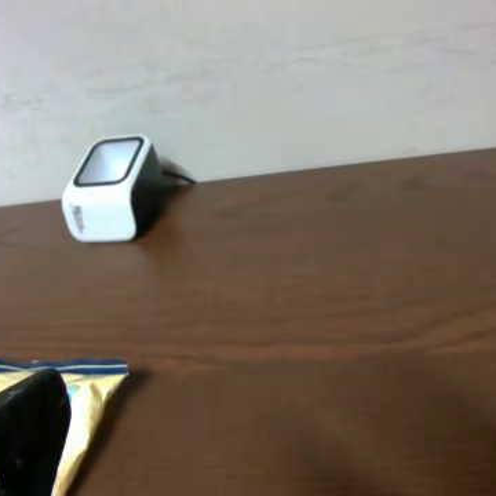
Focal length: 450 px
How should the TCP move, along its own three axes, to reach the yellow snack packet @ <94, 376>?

In the end effector's own frame, reaching the yellow snack packet @ <94, 376> takes a move of 13.3 cm to the left, 13.6 cm down and 16.6 cm forward.

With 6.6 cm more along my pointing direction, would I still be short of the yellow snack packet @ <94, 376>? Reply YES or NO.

YES

